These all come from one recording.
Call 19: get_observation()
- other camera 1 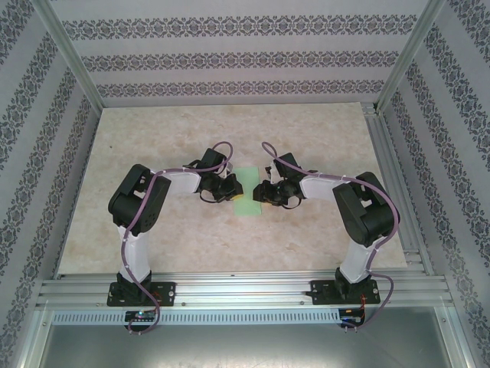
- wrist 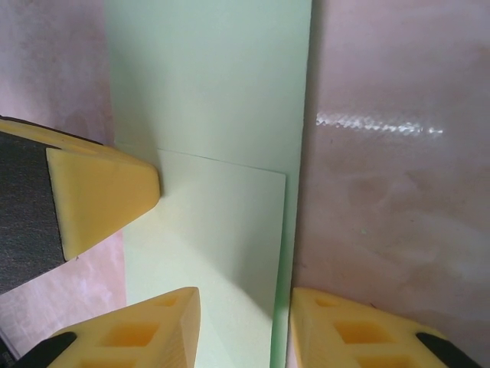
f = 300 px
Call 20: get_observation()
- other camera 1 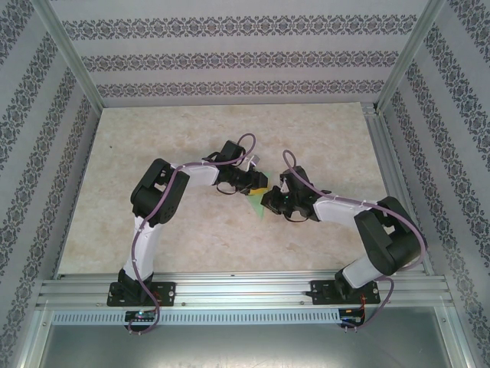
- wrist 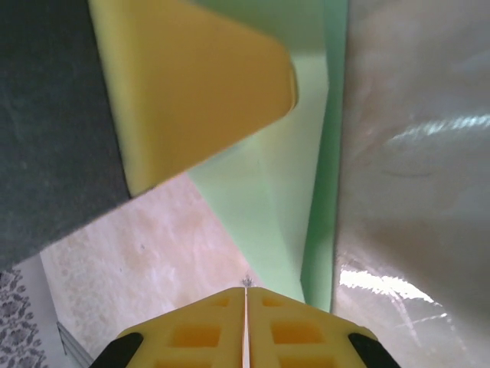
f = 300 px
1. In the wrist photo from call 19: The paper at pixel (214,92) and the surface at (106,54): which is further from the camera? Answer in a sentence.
Between the paper at pixel (214,92) and the surface at (106,54), the object deeper in the scene is the surface at (106,54).
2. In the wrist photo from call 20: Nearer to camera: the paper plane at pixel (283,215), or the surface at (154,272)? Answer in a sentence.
Measured from the camera, the closer of the paper plane at pixel (283,215) and the surface at (154,272) is the paper plane at pixel (283,215).
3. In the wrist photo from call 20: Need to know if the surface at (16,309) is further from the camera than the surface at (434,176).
yes
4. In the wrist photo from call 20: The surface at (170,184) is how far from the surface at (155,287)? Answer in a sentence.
The distance of the surface at (155,287) from the surface at (170,184) is about 94 mm.
